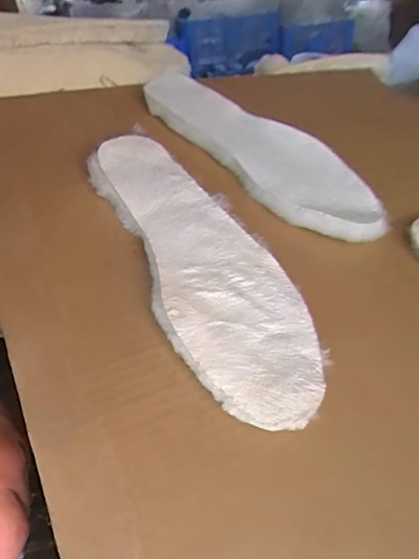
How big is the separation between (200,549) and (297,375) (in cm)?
11.0

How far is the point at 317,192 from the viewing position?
1.288 ft

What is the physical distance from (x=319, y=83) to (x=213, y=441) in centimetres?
55.2

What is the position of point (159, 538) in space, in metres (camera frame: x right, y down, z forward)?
(-0.026, 0.135, 0.218)

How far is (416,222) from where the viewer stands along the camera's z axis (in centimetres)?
38.4

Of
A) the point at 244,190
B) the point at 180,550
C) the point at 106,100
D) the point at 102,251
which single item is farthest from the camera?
the point at 106,100

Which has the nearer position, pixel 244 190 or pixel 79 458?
pixel 79 458

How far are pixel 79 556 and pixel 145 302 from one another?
15.5 centimetres

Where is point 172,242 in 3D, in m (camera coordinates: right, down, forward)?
(-0.028, -0.028, 0.319)

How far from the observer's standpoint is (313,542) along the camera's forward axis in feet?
0.752

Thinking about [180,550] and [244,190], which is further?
[244,190]

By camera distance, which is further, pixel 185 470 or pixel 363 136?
pixel 363 136

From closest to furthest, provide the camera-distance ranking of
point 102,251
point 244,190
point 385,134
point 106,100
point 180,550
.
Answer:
point 180,550, point 102,251, point 244,190, point 106,100, point 385,134

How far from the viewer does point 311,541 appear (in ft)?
0.751

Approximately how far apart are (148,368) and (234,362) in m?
0.057

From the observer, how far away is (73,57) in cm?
49.0

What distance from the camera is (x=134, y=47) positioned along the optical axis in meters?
0.522

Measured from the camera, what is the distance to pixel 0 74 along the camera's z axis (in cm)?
44.1

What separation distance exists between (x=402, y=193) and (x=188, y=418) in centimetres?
95.2

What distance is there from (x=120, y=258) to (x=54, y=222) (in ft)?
0.212

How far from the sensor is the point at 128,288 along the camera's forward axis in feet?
1.021

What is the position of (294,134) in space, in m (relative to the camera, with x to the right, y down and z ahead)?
(0.086, -0.146, 0.423)

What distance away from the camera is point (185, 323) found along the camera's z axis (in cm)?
27.5
